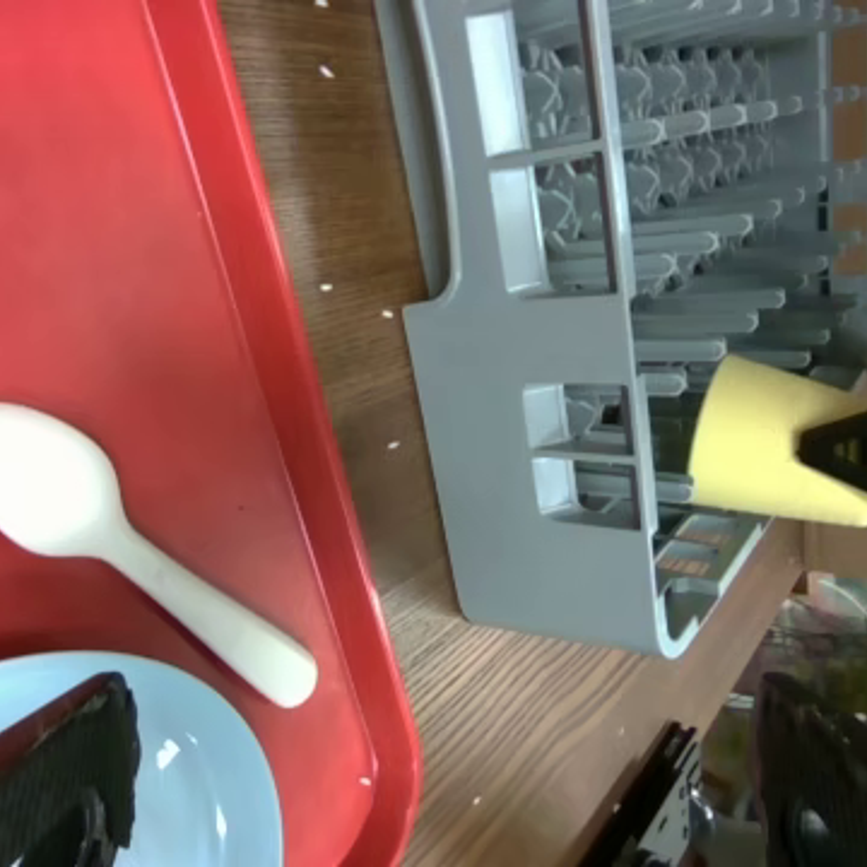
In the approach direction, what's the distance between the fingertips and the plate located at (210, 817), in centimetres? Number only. 10.9
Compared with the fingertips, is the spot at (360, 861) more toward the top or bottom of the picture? bottom
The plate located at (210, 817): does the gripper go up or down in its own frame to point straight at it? down
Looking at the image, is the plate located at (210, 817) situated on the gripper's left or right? left
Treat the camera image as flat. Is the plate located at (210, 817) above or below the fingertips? below
